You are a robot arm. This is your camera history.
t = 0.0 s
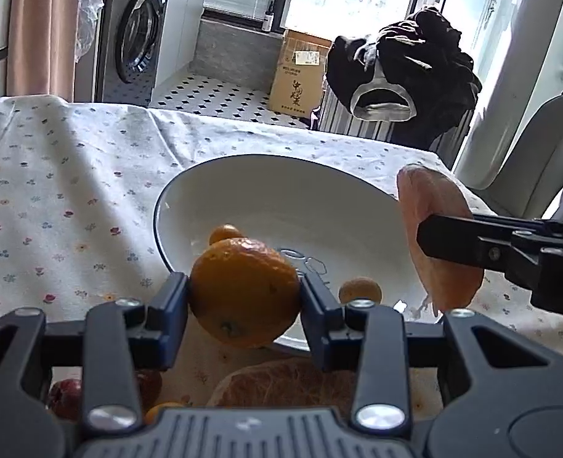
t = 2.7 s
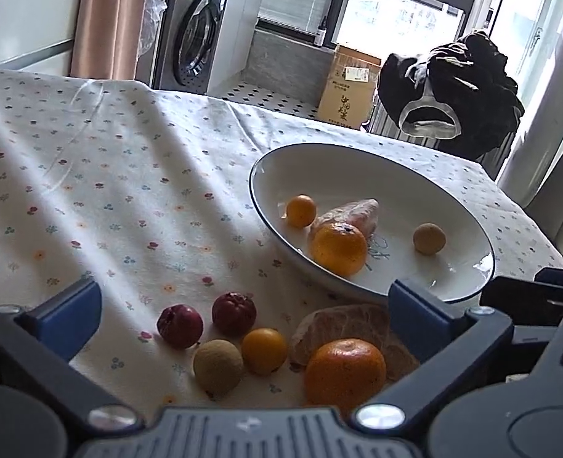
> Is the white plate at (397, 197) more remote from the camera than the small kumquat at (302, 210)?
Yep
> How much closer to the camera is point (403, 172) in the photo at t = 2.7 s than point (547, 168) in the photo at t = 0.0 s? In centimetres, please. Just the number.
65.8
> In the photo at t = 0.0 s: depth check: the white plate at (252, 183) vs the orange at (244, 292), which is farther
white plate
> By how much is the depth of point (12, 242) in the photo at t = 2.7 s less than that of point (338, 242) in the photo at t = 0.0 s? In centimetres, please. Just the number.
9.9
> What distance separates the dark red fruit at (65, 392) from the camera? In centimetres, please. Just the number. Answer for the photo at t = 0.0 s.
18.4
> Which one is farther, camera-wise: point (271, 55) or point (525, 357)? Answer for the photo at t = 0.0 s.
point (271, 55)
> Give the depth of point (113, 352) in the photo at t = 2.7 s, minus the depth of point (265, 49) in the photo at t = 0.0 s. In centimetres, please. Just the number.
-237.7
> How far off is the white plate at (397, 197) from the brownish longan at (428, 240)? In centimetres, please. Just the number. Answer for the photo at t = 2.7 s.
6.5
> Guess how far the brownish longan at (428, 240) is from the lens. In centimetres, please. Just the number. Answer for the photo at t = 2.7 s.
37.0
